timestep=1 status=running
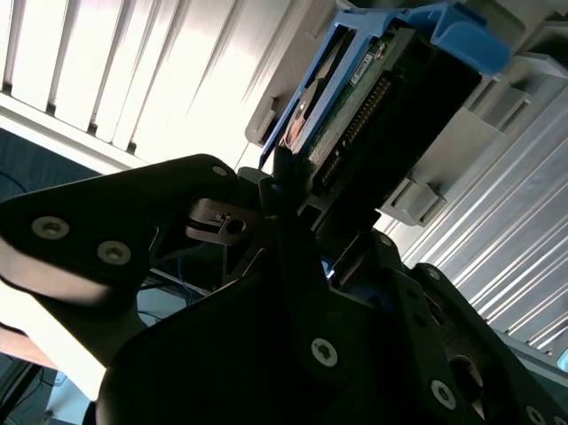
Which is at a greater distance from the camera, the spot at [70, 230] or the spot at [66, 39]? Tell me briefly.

The spot at [66, 39] is more distant.

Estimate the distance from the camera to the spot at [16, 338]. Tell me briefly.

That's 0.082 metres.

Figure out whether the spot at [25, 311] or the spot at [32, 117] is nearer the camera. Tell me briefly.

the spot at [25, 311]

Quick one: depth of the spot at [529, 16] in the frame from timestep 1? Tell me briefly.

It's roughly 0.277 metres from the lens.

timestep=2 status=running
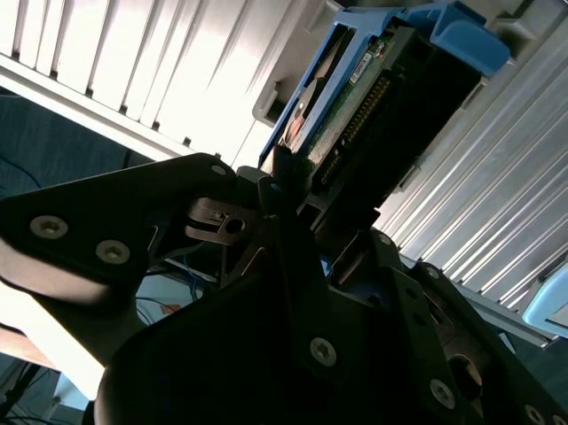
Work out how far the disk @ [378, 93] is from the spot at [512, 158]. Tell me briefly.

Estimated: 0.402 metres.

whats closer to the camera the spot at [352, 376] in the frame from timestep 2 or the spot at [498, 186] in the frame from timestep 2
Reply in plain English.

The spot at [352, 376] in the frame from timestep 2, I think.

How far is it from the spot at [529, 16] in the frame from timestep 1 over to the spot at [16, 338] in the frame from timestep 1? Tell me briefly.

About 0.373 metres.

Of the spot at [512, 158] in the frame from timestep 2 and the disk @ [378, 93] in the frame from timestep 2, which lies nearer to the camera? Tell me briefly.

The disk @ [378, 93] in the frame from timestep 2, it seems.

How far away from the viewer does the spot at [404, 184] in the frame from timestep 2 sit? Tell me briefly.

Maybe 0.411 metres.

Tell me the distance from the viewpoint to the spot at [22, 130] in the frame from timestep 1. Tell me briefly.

It's 0.337 metres away.

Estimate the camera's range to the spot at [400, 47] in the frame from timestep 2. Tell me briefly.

0.102 metres from the camera.

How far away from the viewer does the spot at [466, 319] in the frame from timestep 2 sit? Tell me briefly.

The depth is 0.105 metres.

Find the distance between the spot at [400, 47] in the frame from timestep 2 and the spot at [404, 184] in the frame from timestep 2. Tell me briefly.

Somewhere around 0.328 metres.

